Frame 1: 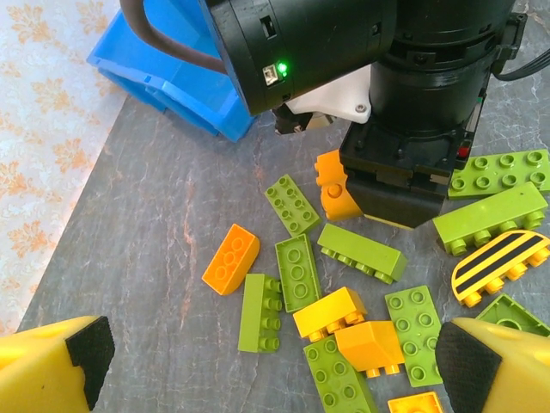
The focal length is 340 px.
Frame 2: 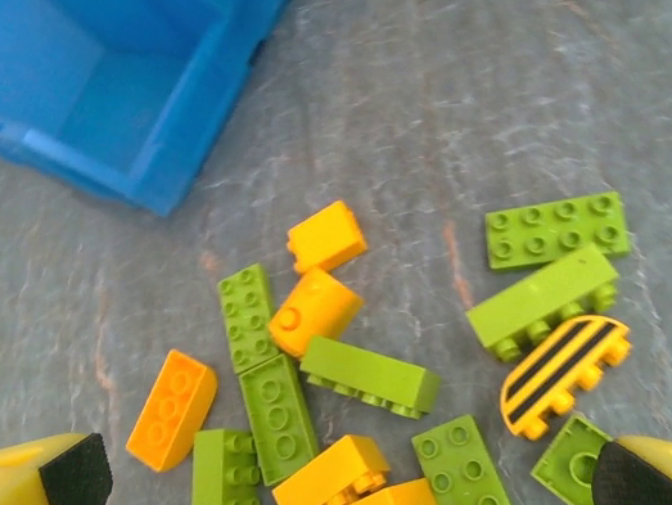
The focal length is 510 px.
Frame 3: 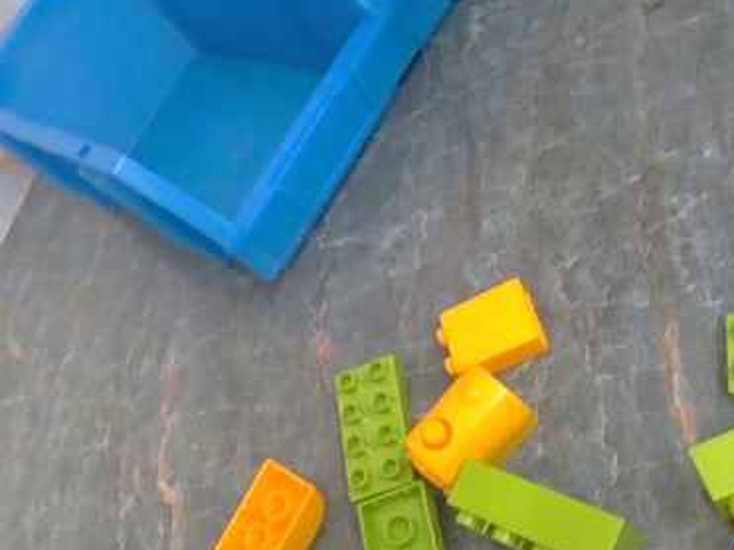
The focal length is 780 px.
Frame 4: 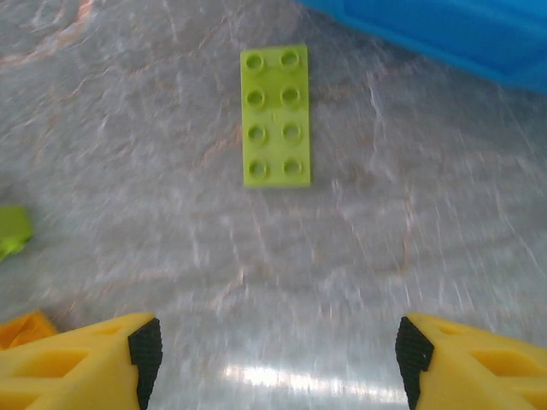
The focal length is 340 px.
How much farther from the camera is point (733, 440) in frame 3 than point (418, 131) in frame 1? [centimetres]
7.1 centimeters

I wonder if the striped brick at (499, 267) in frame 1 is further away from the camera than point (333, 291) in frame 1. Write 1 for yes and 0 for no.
0

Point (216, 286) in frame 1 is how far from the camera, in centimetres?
32.2 centimeters

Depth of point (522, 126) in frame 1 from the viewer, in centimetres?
25.8 centimeters

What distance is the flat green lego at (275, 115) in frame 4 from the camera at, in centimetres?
15.4 centimeters

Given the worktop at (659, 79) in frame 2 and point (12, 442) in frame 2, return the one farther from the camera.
point (12, 442) in frame 2

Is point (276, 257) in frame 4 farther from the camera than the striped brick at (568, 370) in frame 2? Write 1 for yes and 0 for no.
0

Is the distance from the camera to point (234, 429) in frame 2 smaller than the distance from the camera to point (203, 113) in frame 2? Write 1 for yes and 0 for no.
1

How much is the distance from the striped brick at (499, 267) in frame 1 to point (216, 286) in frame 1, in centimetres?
22.8 centimeters

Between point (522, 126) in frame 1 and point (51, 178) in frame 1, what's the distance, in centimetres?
60.2 centimeters

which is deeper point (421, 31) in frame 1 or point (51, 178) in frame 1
point (51, 178) in frame 1

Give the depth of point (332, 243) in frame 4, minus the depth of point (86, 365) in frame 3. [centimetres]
-32.4 centimeters

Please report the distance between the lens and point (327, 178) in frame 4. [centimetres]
16.0 centimeters

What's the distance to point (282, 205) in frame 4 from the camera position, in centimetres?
16.5 centimeters

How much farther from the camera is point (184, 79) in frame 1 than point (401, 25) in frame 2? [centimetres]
15.7 centimeters

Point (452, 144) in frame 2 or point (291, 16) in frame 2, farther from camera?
point (291, 16) in frame 2

